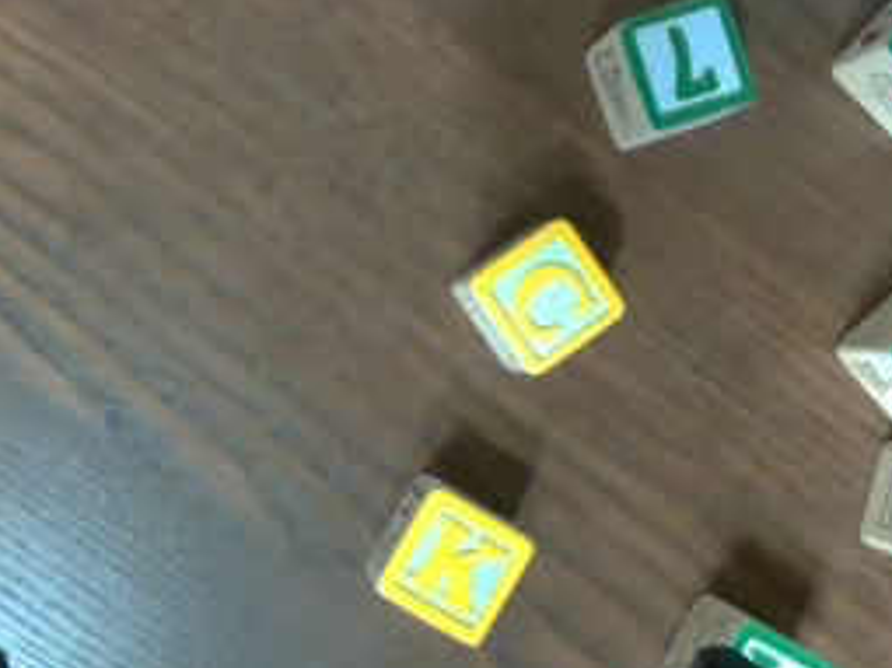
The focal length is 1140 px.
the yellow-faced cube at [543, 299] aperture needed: 3.3 cm
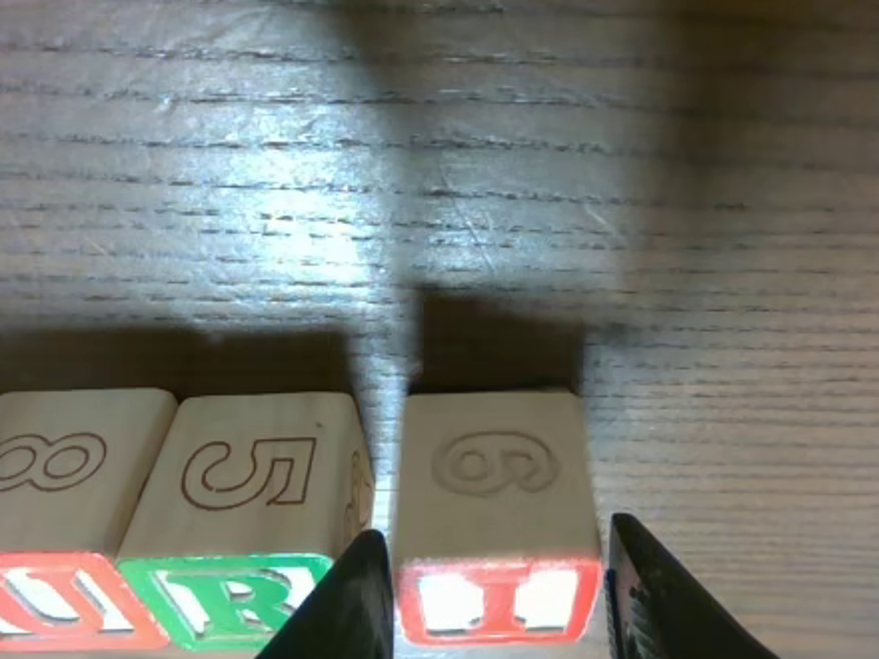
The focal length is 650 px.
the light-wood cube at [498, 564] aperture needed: 2.8 cm
